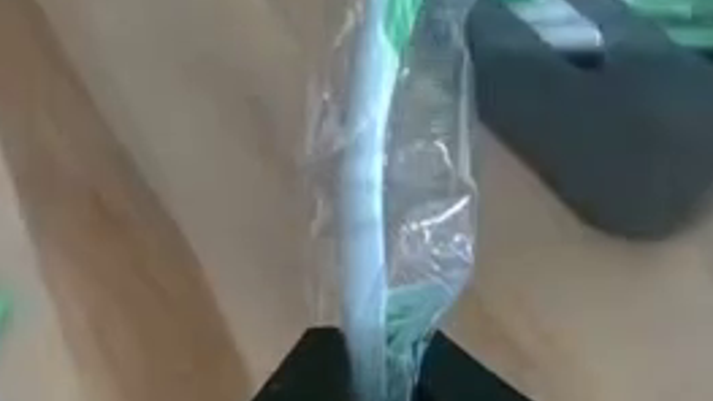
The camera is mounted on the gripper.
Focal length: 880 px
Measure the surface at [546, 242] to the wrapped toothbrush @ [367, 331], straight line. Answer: The distance is about 18.9 centimeters.
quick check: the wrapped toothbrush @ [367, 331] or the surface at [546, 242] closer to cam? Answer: The wrapped toothbrush @ [367, 331] sits closer.
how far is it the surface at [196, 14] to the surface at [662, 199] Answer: That's roughly 17.3 centimeters.
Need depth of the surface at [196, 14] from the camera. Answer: The surface at [196, 14] sits about 32.1 centimeters away.
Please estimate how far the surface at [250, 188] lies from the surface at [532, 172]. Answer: It comes to 9.2 centimeters.
